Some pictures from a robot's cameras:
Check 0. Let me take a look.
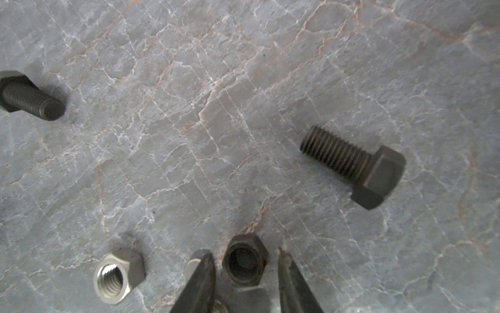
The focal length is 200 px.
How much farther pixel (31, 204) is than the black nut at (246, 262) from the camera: 0.036 meters.
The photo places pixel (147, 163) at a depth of 0.128 meters.
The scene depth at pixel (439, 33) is 0.102 meters.
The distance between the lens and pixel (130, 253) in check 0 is 0.123 meters.
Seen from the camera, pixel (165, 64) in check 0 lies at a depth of 0.130 meters.
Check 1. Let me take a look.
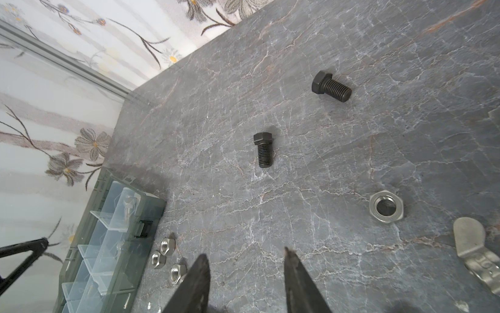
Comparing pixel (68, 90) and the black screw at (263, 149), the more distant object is pixel (68, 90).
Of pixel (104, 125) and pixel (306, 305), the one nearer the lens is pixel (306, 305).
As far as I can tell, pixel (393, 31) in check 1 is 0.220 meters from the camera.
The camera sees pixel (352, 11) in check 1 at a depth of 0.257 meters.
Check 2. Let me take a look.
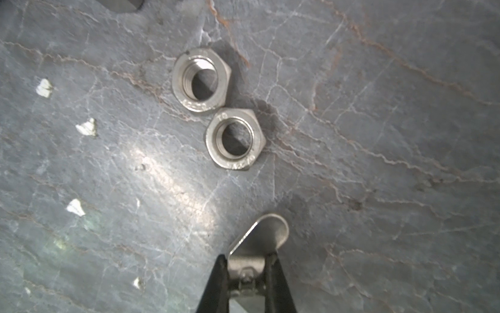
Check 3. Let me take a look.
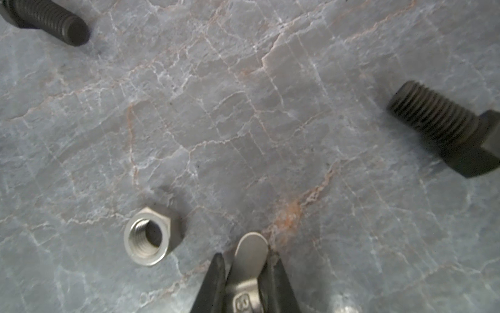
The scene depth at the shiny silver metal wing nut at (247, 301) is 0.086 meters.
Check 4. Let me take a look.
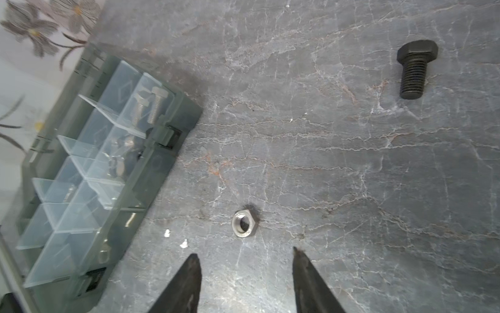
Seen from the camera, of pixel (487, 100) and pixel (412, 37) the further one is pixel (412, 37).
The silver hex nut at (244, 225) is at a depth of 0.214 meters.
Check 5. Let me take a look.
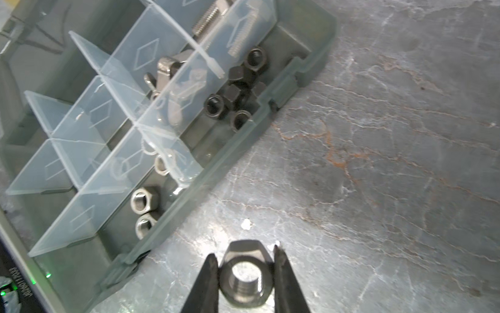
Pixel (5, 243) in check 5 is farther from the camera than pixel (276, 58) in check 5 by 0.073 meters.
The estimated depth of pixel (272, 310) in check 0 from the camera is 0.109 meters.
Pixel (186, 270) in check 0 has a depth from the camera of 0.115 meters.
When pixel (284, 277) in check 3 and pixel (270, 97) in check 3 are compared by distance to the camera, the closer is pixel (284, 277) in check 3.
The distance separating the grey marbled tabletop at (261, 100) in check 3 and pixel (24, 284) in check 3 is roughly 0.165 meters.
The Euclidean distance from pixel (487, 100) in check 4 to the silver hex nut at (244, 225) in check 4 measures 0.219 meters.
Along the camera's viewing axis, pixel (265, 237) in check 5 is 0.182 meters out.
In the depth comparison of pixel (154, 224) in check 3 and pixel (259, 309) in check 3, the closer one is pixel (259, 309) in check 3.
